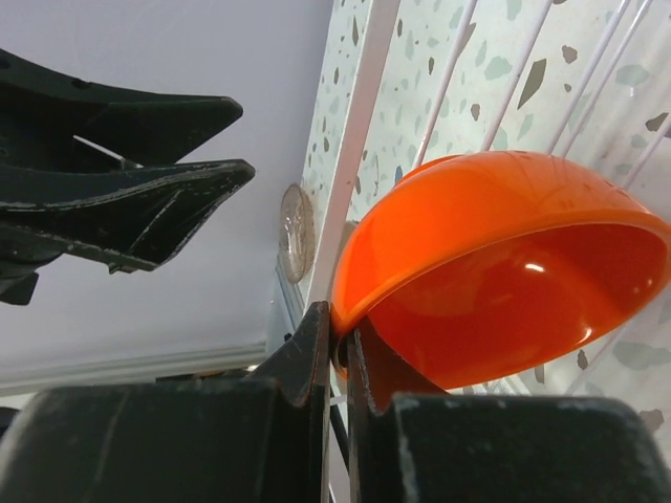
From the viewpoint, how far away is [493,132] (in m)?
0.245

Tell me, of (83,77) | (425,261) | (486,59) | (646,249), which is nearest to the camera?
(425,261)

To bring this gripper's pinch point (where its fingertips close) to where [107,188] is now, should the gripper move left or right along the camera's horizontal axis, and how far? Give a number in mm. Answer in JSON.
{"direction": "left", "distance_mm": 108}

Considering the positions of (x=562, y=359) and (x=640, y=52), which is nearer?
(x=640, y=52)

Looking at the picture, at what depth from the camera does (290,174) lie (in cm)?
64.6

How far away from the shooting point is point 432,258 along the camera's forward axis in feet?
0.312

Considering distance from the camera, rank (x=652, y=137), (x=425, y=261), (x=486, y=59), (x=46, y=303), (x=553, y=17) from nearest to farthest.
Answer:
(x=425, y=261), (x=652, y=137), (x=553, y=17), (x=486, y=59), (x=46, y=303)

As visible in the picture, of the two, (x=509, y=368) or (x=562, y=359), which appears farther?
(x=562, y=359)

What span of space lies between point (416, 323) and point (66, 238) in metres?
0.168

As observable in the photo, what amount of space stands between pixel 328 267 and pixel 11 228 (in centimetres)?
14.1

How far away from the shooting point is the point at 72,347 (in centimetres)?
75.3

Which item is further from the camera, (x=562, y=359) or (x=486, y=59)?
(x=486, y=59)

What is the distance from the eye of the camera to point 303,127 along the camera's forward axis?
59.7 cm

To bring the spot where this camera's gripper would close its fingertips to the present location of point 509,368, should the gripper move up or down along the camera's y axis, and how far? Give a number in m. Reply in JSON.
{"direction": "down", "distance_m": 0.028}

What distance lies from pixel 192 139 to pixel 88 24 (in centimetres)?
33.1

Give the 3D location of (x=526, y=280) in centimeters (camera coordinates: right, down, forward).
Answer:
(7.5, 0.9, 16.9)

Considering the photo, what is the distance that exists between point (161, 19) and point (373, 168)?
0.306 metres

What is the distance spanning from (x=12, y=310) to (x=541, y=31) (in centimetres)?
80.8

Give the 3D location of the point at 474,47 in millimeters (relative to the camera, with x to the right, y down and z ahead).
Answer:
(83, -133, 258)

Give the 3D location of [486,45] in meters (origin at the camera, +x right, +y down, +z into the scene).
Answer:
(0.087, -0.129, 0.248)

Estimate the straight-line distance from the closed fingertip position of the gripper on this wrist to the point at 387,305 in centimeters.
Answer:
2.7

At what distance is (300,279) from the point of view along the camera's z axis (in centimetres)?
62.8

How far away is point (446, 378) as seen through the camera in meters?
0.172

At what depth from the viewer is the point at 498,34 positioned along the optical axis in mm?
240

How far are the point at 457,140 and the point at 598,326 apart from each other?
16.5 cm

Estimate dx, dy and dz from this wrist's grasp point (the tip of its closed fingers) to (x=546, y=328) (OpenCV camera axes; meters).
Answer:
(0.083, 0.011, 0.016)

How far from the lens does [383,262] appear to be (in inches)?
4.15
